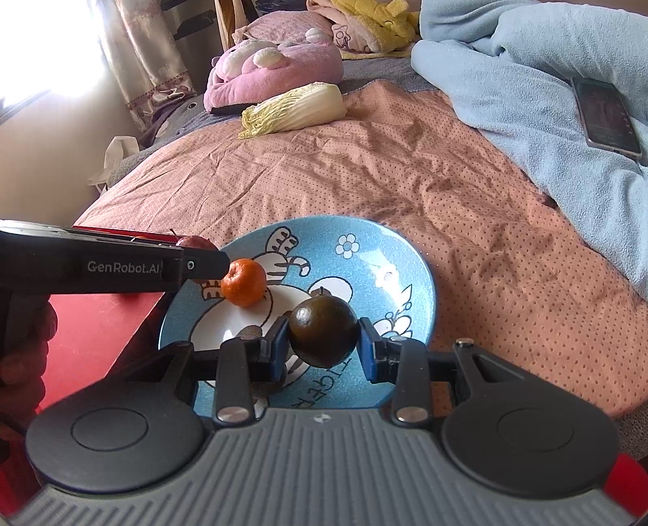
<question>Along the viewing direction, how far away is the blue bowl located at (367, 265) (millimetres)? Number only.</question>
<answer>246</answer>
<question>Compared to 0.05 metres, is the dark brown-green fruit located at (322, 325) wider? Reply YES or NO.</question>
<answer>NO.</answer>
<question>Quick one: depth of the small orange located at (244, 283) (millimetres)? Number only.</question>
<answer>230</answer>
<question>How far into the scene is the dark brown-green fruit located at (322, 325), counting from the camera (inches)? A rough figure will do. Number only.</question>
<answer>5</answer>
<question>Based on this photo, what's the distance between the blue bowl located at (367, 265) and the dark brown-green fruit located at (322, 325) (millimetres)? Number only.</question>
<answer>129</answer>
